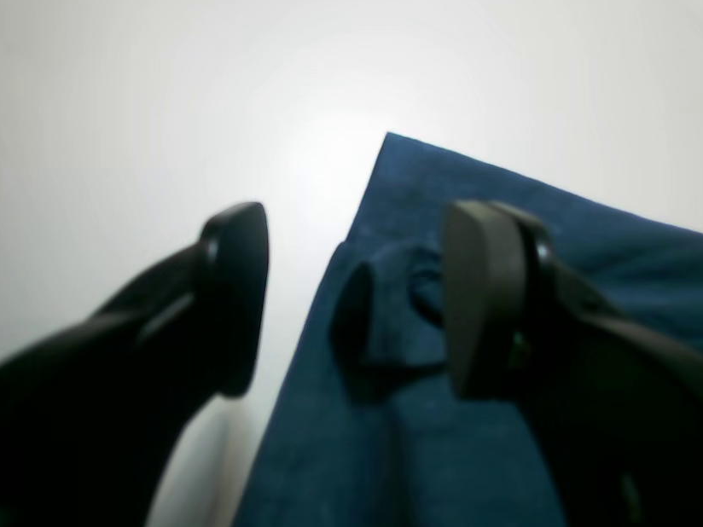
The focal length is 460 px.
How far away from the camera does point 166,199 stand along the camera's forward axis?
0.199 meters

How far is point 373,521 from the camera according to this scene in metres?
0.165

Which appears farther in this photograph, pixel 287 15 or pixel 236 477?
pixel 287 15

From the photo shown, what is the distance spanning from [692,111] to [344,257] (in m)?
0.198

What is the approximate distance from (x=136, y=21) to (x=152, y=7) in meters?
0.011

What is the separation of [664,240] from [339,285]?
146 millimetres

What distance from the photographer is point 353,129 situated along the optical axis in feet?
0.707

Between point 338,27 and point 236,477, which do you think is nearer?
point 236,477

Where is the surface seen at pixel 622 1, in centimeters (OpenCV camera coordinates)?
(15.1, -14.6, 25.3)

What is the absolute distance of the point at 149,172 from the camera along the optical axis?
203 millimetres

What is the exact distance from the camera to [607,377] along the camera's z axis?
0.069 metres

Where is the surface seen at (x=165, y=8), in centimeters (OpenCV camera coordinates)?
(-9.2, -12.6, 22.9)

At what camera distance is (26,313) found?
182 millimetres

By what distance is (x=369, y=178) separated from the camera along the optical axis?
0.675 ft

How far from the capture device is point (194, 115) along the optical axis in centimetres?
21.2

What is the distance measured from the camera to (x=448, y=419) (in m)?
0.177

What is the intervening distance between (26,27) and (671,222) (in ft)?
1.045

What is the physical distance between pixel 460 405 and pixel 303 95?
154mm

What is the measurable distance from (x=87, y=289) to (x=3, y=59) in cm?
12.3

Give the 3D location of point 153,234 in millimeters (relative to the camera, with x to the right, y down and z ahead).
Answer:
(-82, -12, 194)
